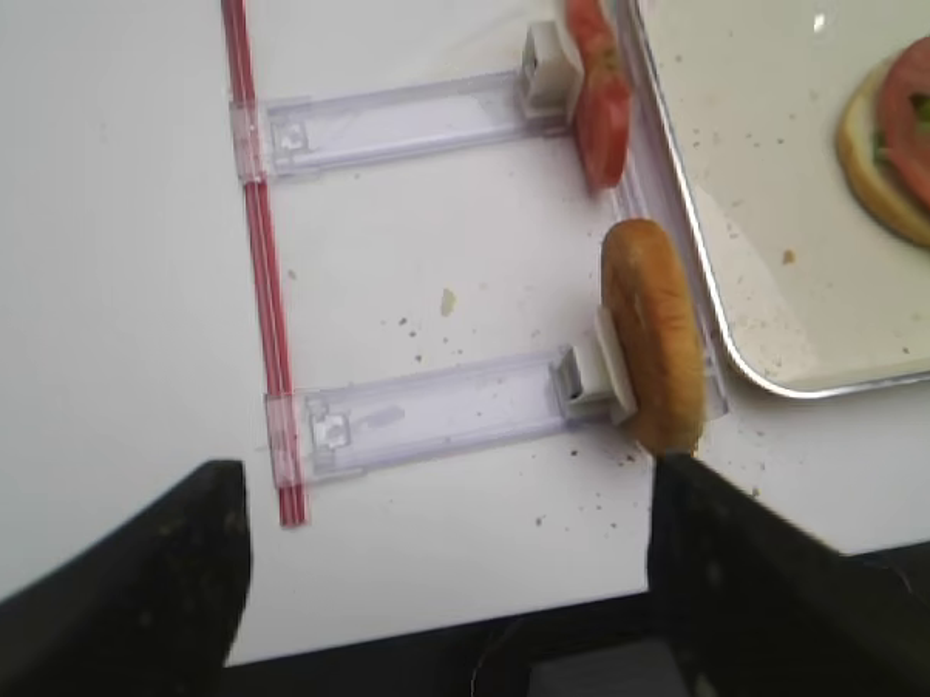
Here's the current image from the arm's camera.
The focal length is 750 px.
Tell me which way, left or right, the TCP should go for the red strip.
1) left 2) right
1
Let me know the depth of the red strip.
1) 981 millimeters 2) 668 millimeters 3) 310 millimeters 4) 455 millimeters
3
